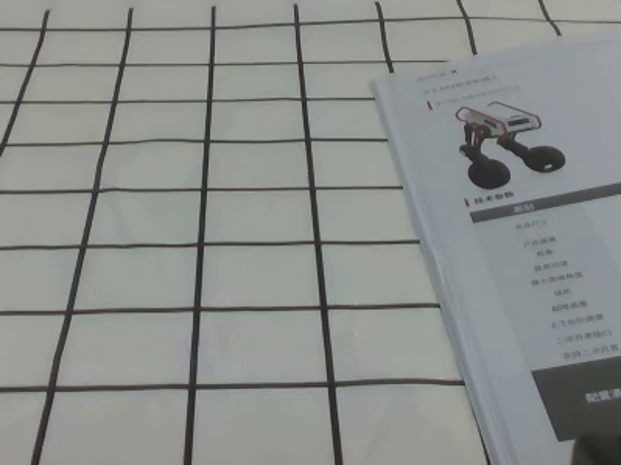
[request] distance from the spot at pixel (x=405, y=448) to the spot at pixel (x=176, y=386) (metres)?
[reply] ~0.086 m
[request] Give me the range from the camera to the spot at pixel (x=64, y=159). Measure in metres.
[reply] ~0.455 m
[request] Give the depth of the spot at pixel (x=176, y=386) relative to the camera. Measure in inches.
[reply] ~13.5 in
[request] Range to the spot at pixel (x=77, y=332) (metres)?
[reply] ~0.364 m
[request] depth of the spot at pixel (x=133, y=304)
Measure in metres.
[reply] ~0.376 m
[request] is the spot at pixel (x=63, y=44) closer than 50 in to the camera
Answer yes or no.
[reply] yes
